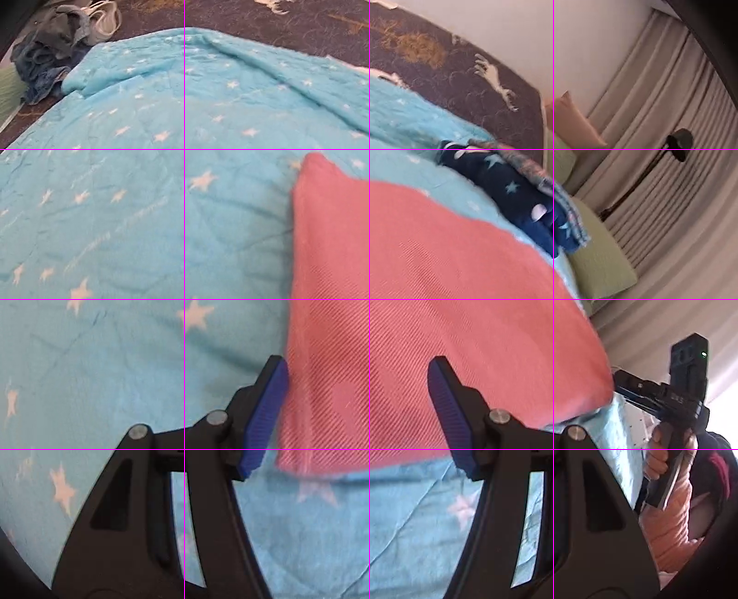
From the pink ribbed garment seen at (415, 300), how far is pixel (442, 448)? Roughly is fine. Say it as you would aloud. Ten centimetres
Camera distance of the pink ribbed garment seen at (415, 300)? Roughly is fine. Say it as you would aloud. Nineteen centimetres
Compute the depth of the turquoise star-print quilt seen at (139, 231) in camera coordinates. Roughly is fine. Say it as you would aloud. Sixteen centimetres
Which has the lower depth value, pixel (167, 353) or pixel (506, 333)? Pixel (167, 353)
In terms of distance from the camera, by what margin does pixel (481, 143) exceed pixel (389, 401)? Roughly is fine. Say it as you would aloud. Forty centimetres
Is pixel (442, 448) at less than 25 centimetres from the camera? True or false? True
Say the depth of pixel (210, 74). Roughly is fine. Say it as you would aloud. Forty-four centimetres
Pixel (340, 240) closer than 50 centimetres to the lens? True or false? True
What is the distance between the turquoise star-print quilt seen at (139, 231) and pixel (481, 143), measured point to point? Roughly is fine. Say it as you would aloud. Sixty-four centimetres
